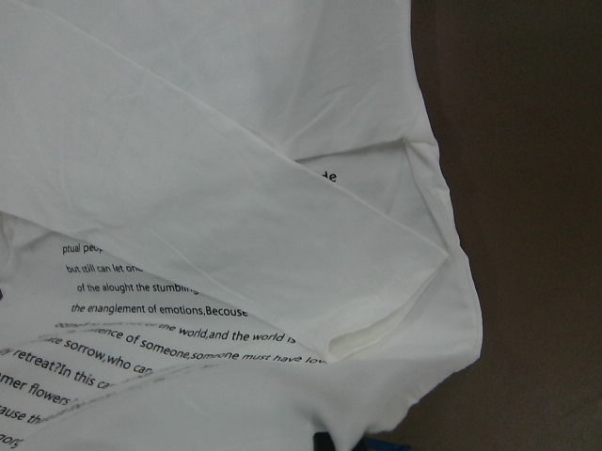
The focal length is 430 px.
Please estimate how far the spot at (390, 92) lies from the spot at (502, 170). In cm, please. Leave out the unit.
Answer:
9.4
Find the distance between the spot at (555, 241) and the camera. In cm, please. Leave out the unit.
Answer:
29.1
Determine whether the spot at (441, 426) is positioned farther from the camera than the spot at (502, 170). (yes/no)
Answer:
yes
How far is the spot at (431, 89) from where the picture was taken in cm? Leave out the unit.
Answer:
30.2
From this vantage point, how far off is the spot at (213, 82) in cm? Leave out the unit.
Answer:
36.3
